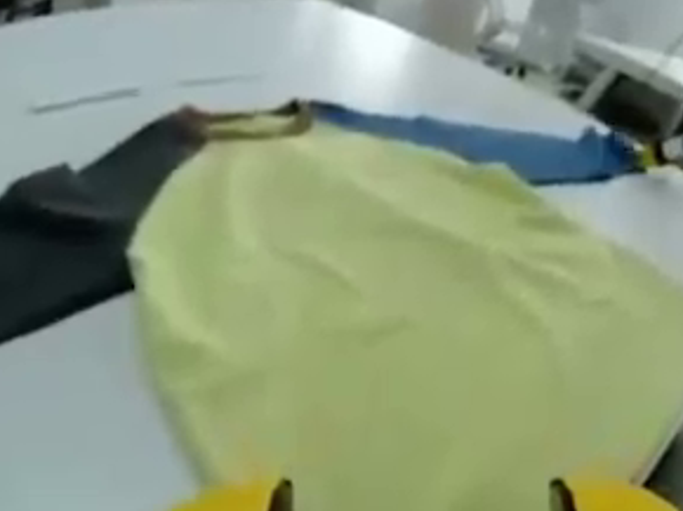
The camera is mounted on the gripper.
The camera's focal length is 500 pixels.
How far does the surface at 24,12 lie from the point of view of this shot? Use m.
~3.515m.
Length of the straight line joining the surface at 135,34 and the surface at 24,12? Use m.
~4.277m.
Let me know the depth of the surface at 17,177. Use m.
~0.340m.
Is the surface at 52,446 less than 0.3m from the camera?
Yes.
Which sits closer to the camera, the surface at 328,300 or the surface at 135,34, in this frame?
The surface at 328,300.
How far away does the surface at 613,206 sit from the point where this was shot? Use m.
~0.443m.
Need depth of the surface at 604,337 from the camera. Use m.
~0.278m.
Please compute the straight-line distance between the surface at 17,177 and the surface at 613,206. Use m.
~0.544m.
